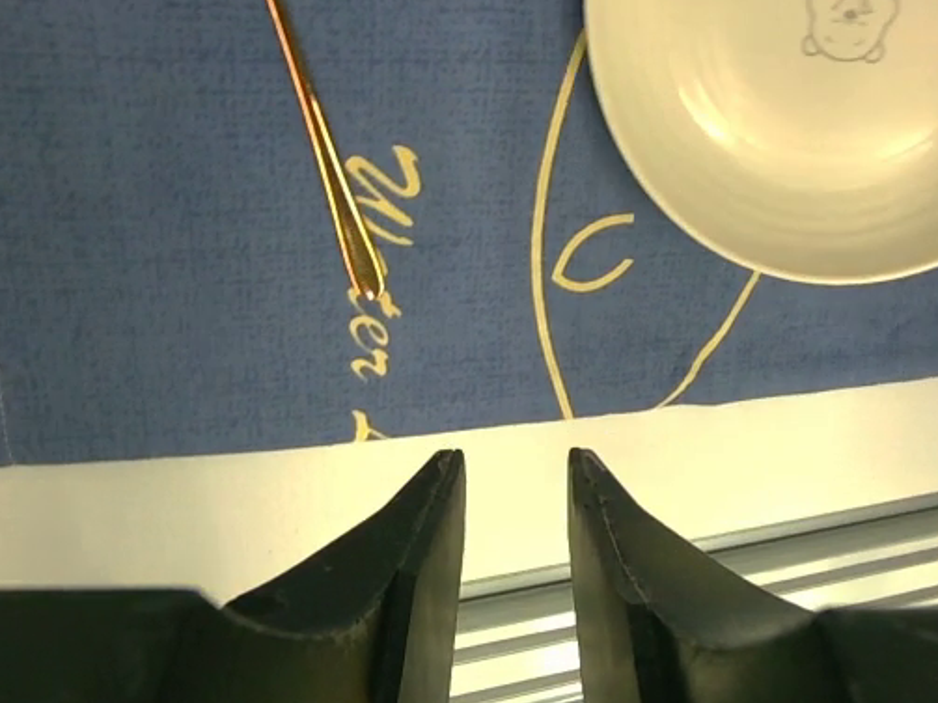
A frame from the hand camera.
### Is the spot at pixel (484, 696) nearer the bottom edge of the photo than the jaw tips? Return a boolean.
true

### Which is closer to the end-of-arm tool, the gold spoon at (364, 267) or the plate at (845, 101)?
the gold spoon

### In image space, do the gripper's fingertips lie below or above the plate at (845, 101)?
below

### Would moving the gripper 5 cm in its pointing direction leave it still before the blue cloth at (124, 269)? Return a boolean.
true

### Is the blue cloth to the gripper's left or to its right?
left

